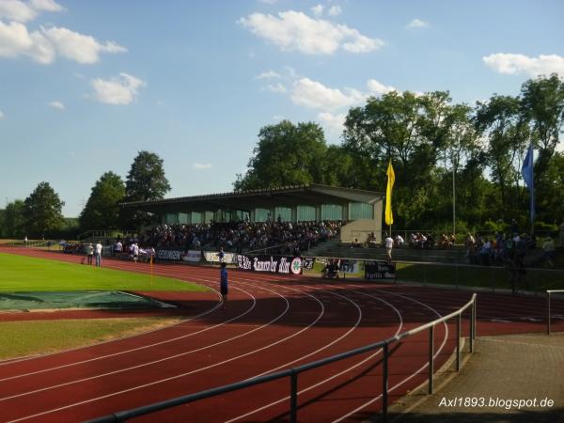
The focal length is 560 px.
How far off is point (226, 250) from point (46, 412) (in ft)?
132

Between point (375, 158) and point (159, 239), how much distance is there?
26.4 m

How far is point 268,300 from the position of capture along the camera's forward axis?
2228cm

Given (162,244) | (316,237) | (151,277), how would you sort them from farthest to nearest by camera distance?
(162,244) > (316,237) > (151,277)

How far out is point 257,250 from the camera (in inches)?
1708

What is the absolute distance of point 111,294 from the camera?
22.6m

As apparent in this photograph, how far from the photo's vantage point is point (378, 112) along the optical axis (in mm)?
63719

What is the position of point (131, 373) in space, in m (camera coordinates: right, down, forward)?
(-2.73, 2.93, 10.16)

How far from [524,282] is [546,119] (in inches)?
1140

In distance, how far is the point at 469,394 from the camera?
7.82 metres

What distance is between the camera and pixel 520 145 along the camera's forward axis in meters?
51.9

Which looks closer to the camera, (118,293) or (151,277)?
(118,293)

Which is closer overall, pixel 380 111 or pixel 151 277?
pixel 151 277

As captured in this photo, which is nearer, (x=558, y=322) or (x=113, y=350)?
(x=113, y=350)

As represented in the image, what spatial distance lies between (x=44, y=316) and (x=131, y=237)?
49.3 meters

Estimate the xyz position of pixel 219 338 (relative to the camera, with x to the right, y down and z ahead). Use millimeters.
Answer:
(-1533, 3124, 13789)

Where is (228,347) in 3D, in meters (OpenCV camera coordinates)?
(-1.19, 3.05, 12.63)

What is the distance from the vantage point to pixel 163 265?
42531 millimetres

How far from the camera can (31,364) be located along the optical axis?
10930 millimetres

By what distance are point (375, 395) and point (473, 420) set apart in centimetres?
145

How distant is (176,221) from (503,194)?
36738 mm

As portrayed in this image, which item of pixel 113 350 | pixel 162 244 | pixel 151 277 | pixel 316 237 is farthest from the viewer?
pixel 162 244

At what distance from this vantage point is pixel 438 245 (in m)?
35.9
